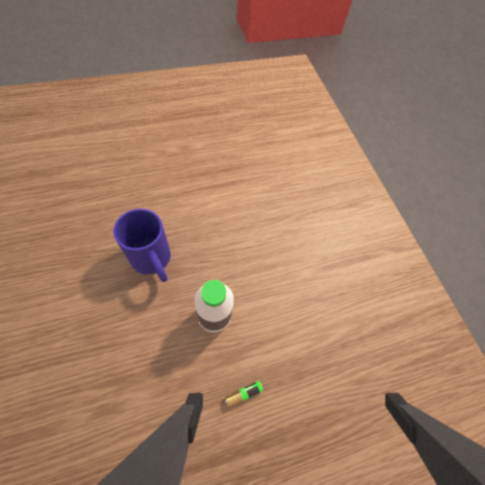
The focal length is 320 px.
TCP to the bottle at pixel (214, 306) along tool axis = 8.3 in
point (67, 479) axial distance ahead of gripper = 7.4 in
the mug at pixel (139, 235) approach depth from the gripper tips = 13.3 in
